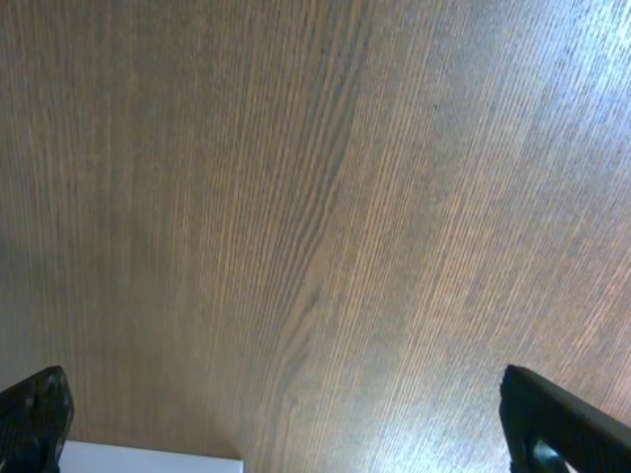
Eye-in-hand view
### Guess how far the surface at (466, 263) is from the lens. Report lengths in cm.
28.5 cm

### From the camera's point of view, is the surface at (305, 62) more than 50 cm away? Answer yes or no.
no

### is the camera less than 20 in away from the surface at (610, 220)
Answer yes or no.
yes

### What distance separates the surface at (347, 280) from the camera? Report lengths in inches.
11.5 in

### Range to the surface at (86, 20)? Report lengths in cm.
23.3 cm

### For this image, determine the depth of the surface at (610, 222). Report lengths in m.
0.273 m

